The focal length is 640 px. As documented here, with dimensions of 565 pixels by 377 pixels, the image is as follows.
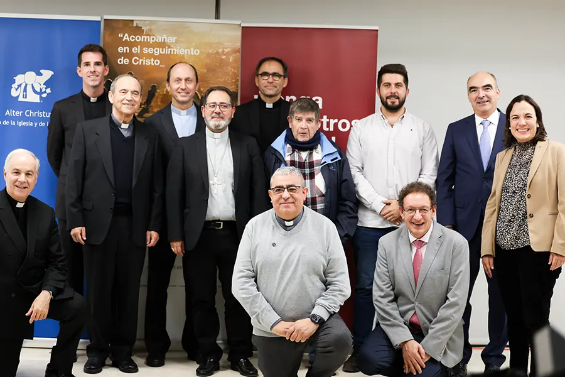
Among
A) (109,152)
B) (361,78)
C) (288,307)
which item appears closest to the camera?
(288,307)

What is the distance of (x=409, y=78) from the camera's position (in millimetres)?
4996

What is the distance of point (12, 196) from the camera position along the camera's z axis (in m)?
3.46

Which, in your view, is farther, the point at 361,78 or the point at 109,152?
the point at 361,78

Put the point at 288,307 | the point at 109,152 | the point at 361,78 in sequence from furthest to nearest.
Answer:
the point at 361,78
the point at 109,152
the point at 288,307

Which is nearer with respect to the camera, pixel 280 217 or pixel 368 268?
pixel 280 217

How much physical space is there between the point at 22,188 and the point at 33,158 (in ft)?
0.60

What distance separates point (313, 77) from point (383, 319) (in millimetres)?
1952

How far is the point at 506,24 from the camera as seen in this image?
494 centimetres

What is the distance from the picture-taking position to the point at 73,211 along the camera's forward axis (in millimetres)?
3832

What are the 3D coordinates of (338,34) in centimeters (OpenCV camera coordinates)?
(40, -109, 459)

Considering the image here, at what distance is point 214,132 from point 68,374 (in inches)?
64.8

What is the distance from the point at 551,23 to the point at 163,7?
2978 mm

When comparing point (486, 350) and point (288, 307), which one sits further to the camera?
point (486, 350)

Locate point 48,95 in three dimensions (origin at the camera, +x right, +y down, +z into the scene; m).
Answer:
(-1.63, -0.65, 4.50)

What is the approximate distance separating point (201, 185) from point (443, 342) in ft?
5.47

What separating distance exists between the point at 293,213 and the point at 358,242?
1.03 m

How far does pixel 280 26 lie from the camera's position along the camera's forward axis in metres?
4.62

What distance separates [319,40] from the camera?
461cm

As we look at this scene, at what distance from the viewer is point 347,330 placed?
3.18 metres

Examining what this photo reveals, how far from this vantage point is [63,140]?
4.29 m

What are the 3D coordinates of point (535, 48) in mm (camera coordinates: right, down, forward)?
(1944, -1075, 4957)

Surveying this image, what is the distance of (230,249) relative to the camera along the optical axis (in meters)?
3.97
